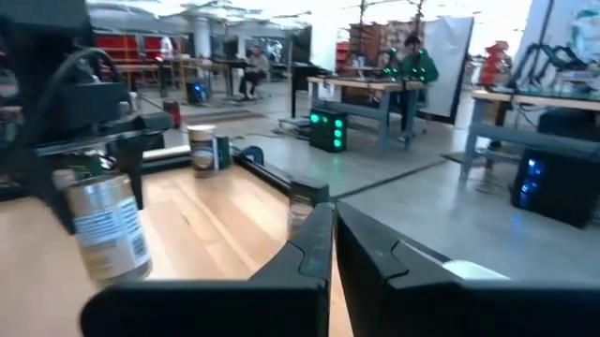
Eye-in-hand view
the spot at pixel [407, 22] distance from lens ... 4.220m.
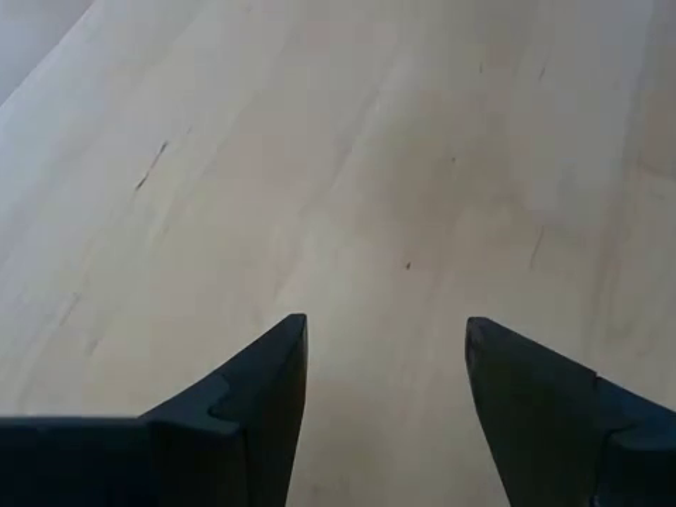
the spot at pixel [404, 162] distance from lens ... 0.169m.
